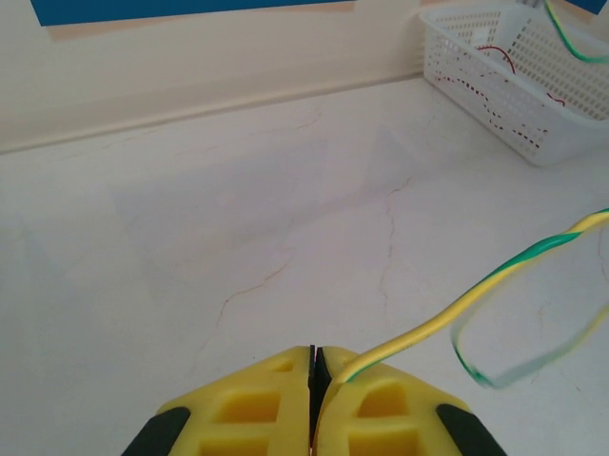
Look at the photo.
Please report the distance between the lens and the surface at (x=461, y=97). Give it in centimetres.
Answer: Approximately 57.9 cm.
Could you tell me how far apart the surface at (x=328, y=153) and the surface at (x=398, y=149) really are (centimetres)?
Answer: ~10.3 cm
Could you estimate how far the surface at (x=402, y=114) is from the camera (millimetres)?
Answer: Close to 598 mm.
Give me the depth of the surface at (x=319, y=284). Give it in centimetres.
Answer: 37.8 cm or so.
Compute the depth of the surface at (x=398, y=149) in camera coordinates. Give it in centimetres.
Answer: Close to 53.6 cm.
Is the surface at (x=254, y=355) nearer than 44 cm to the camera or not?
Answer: Yes.
